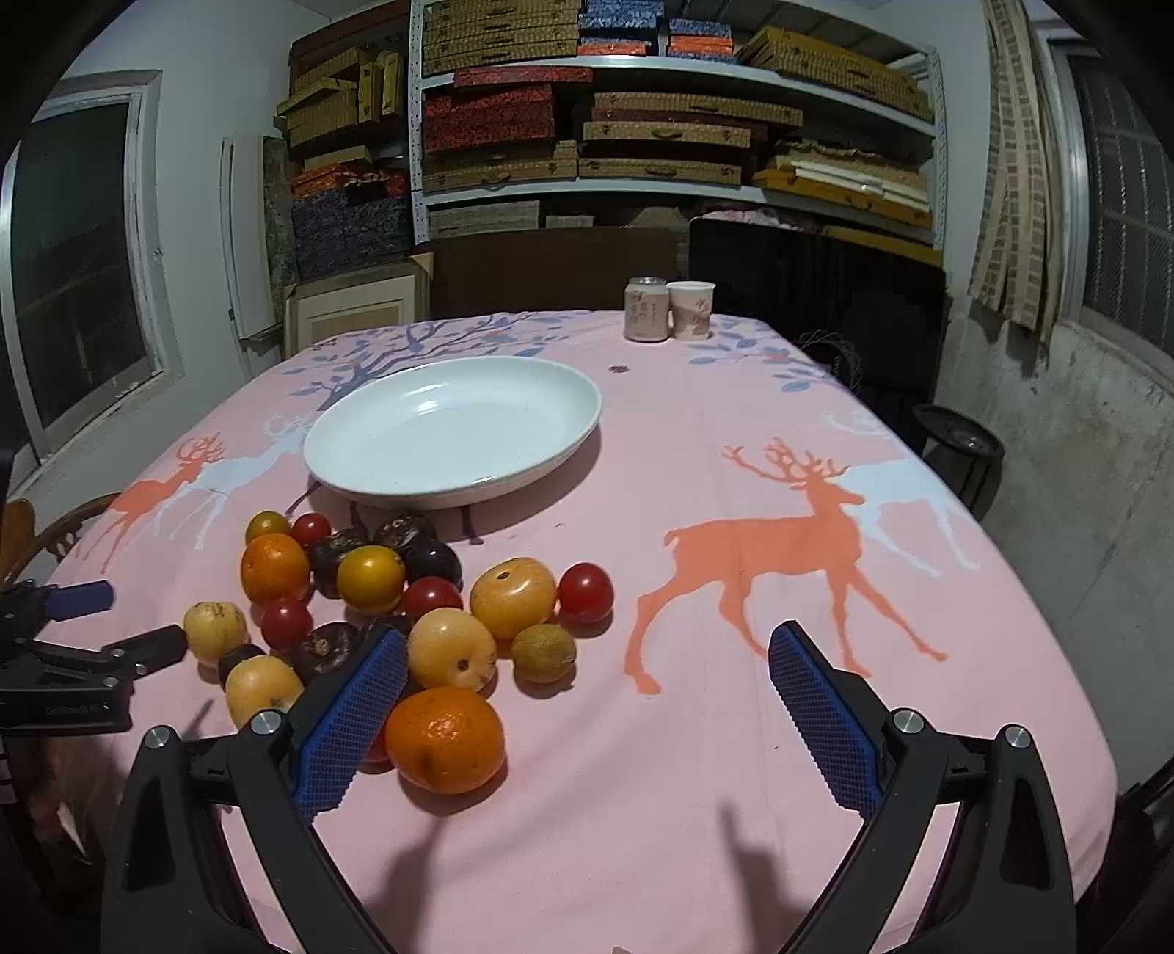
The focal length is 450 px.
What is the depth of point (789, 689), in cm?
9.3
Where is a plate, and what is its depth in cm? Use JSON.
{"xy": [458, 432], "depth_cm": 38.6}
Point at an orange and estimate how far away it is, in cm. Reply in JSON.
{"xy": [442, 737], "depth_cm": 13.6}
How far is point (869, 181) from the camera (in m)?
1.041
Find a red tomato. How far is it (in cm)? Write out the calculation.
Position in the image: (585, 588)
Endpoints: (585, 562), (585, 623)
Span in pixels = 623 - 562 = 61 px
True span ≈ 3.0 cm
Depth = focal length × true span / span in pixels = 450 × 3.0 / 61 = 22.1 cm
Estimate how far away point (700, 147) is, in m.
1.106
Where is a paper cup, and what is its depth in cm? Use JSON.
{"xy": [690, 299], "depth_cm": 59.9}
